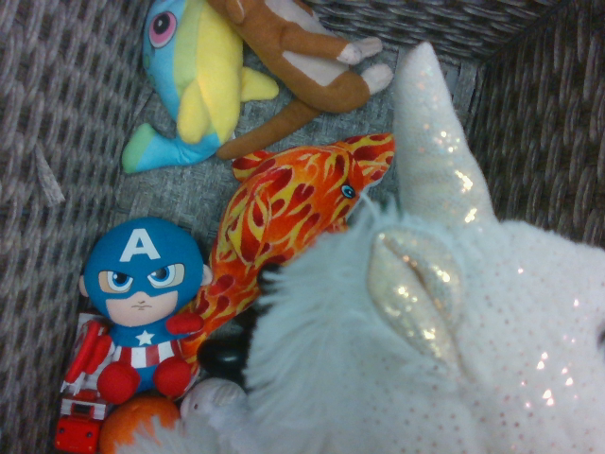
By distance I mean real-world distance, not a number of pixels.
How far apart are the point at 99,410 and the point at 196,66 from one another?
0.230 meters

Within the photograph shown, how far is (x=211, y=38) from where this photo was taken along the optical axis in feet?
1.170

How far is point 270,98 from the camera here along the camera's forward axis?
1.348 ft

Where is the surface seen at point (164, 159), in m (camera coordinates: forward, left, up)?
(0.395, 0.096, 0.043)

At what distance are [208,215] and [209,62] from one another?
0.358 feet

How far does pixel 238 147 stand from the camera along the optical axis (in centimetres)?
39.9

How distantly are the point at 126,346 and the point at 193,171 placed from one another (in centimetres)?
12.8

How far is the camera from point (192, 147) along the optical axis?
15.43 inches

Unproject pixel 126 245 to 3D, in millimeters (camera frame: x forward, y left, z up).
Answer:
(356, 110, -15)

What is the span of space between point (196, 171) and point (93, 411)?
0.174m

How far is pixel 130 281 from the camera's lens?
0.351 m

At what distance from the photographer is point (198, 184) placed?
413 millimetres

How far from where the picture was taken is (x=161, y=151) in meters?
0.392

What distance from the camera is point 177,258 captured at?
0.362m

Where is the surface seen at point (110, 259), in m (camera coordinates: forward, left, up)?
(0.353, 0.119, -0.024)

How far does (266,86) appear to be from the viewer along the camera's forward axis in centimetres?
40.7

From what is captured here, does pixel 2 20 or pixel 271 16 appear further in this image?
pixel 271 16

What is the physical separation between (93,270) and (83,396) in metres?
0.088

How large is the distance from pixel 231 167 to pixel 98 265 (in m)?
0.115

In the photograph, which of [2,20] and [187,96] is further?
[187,96]
